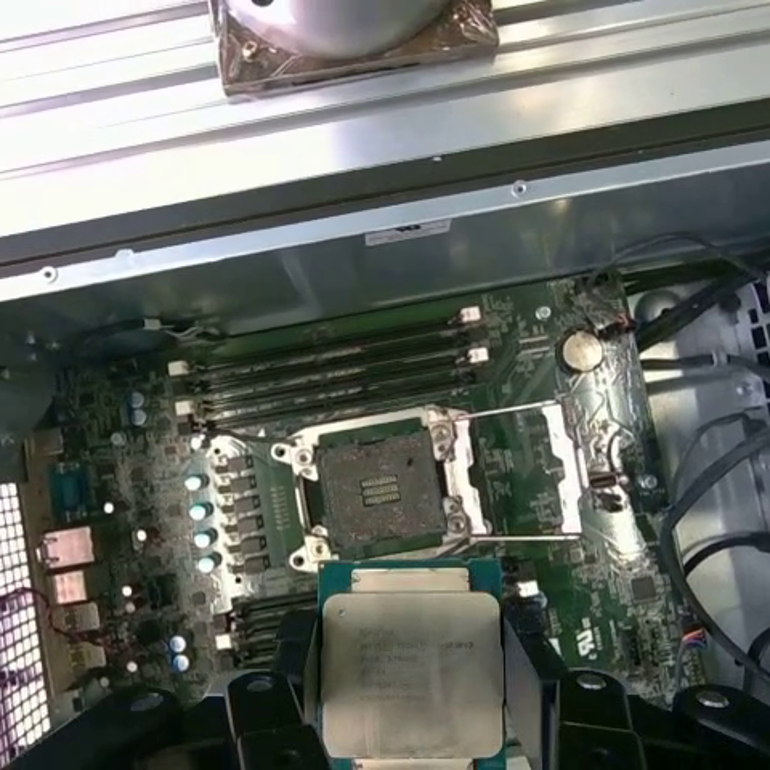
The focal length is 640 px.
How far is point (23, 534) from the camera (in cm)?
28.8
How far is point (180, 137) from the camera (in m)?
0.361
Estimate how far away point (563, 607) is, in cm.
31.8
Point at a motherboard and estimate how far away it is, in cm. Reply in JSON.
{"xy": [477, 424], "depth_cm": 32.5}
